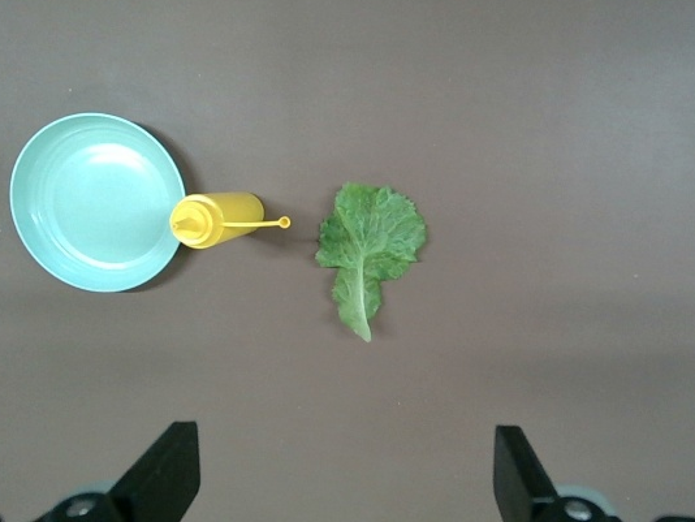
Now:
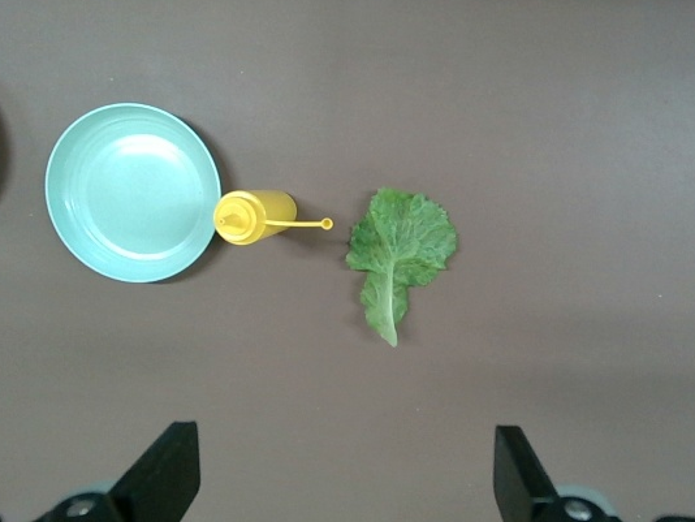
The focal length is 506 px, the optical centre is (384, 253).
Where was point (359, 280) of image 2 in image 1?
[331, 277]
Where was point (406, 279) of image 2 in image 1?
[378, 273]
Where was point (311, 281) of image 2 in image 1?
[283, 281]
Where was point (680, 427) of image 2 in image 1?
[663, 407]
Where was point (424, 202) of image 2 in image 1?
[391, 195]
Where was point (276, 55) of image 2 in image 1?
[233, 55]
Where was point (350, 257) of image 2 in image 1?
[320, 254]
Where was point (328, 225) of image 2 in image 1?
[286, 224]
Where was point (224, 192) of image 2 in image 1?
[186, 196]
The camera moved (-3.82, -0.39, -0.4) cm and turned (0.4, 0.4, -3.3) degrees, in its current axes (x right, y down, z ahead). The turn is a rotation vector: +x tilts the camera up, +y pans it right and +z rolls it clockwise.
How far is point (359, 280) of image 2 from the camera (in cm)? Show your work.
Same point in image 1: (331, 277)
Lens distortion: small
With the camera's turn undone = (331, 277) rotated by (-0.4, -0.4, 3.3) degrees = (326, 277)
Parallax in x = 326 - 359 = -33 px
Pixels from centre = 326 - 384 = -58 px
Depth = (focal length * move right - pixels from centre * move ahead) / parallax = (506 * (-3.82) - (-58) * (-0.4)) / (-33) = (-1932.92 - 23.2) / (-33) = -1956.12 / (-33) = 59.3 cm
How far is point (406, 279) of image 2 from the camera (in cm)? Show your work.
Same point in image 1: (378, 273)
Lens distortion: small
With the camera's turn undone = (378, 273) rotated by (-0.4, -0.4, 3.3) degrees = (373, 276)
Parallax in x = 373 - 406 = -33 px
Pixels from centre = 373 - 384 = -11 px
Depth = (focal length * move right - pixels from centre * move ahead) / parallax = (506 * (-3.82) - (-11) * (-0.4)) / (-33) = (-1932.92 - 4.4) / (-33) = -1937.32 / (-33) = 58.7 cm
